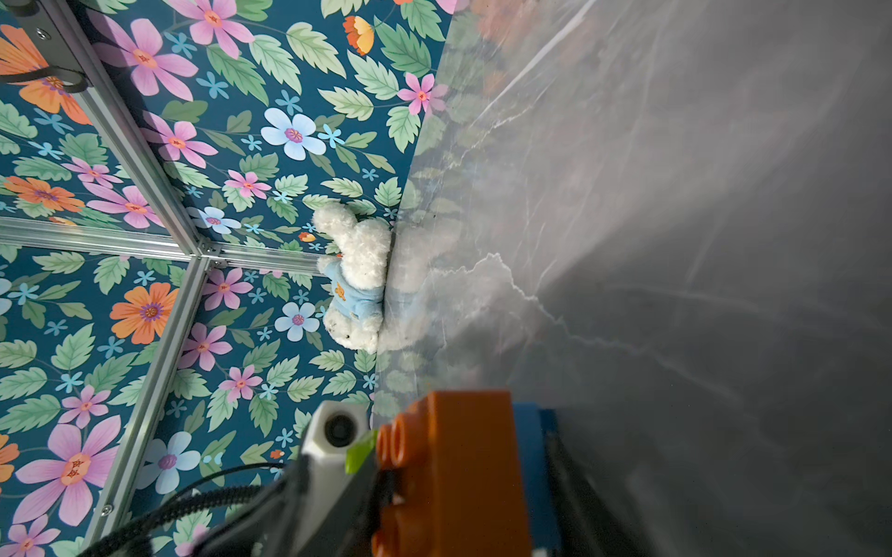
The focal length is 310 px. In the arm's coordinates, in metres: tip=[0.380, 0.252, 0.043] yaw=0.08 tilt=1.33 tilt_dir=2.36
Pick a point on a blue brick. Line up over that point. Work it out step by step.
Blue brick: at (535, 457)
Where the gripper would land: (554, 445)
Gap right in the picture ≈ 0.017 m (measured in the arm's xy plane; from this camera angle, the point appears left of the landing spot)
Gap up in the picture ≈ 0.000 m
Picture right, in the arm's axes = (cos(yaw), sin(yaw)) = (cos(0.08), sin(0.08)) = (0.997, 0.080)
Picture up, in the arm's axes = (-sin(yaw), cos(yaw)) = (-0.080, 0.997)
Move = gap right · picture right + gap up · picture up = 0.017 · (0.997, 0.080) + 0.000 · (-0.080, 0.997) = (0.017, 0.001) m
Goal = tip + move = (0.380, 0.252) + (0.017, 0.001) = (0.397, 0.253) m
Length of the move = √(0.017² + 0.001²) = 0.017 m
Already lined up (within 0.02 m)? 0.017 < 0.02, so yes
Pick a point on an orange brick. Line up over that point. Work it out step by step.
Orange brick: at (458, 473)
Where the gripper would land: (554, 445)
Gap right in the picture ≈ 0.029 m (measured in the arm's xy plane; from this camera angle, the point appears left of the landing spot)
Gap up in the picture ≈ 0.000 m
Picture right, in the arm's axes = (cos(yaw), sin(yaw)) = (cos(0.08), sin(0.08)) = (0.997, 0.080)
Picture up, in the arm's axes = (-sin(yaw), cos(yaw)) = (-0.080, 0.997)
Move = gap right · picture right + gap up · picture up = 0.029 · (0.997, 0.080) + 0.000 · (-0.080, 0.997) = (0.029, 0.002) m
Goal = tip + move = (0.380, 0.252) + (0.029, 0.002) = (0.409, 0.254) m
Length of the move = √(0.029² + 0.002²) = 0.029 m
Already lined up (within 0.02 m)? 0.029 ≥ 0.02, so no
